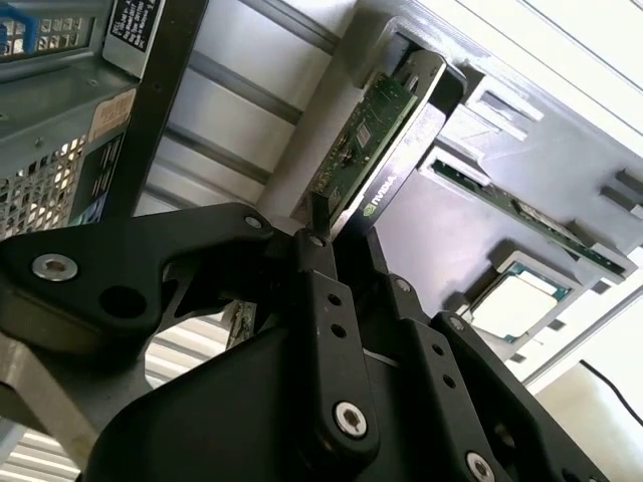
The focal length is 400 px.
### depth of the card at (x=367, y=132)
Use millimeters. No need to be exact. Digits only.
137

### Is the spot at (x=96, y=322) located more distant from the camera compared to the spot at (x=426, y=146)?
nope

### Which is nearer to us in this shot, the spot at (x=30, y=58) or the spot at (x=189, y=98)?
spot at (x=30, y=58)

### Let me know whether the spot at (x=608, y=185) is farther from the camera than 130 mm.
yep

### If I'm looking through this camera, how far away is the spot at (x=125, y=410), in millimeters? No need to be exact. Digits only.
56

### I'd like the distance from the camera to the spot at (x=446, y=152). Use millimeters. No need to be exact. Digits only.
191

